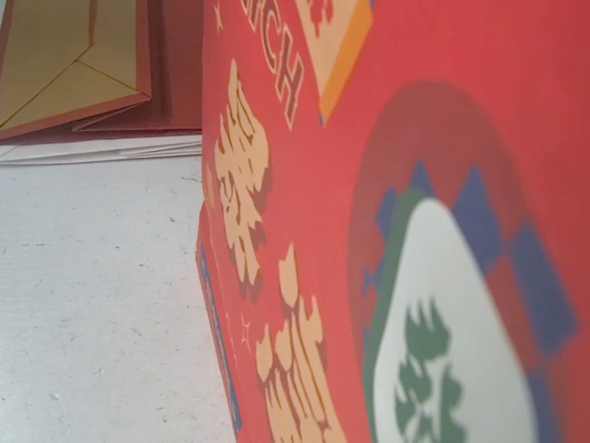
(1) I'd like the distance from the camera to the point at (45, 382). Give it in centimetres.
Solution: 25.6 cm.
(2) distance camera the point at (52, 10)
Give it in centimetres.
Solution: 37.6 cm.
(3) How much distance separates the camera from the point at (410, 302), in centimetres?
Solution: 6.8 cm.
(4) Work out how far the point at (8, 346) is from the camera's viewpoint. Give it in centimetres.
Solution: 26.3 cm.
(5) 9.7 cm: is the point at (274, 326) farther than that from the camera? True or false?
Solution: True.
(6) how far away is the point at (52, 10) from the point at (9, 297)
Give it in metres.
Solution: 0.210 m.
